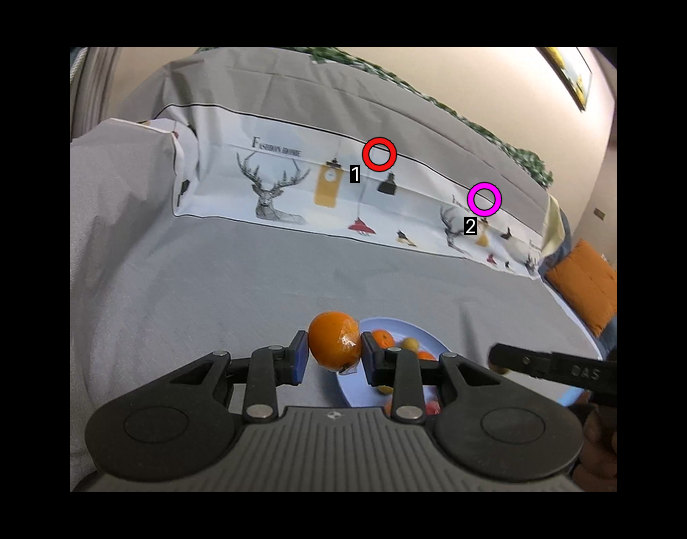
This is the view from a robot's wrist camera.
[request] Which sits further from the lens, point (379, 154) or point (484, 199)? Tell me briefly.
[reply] Looks like point (484, 199).
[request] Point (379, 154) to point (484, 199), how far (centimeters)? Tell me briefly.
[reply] They're about 46.3 cm apart.
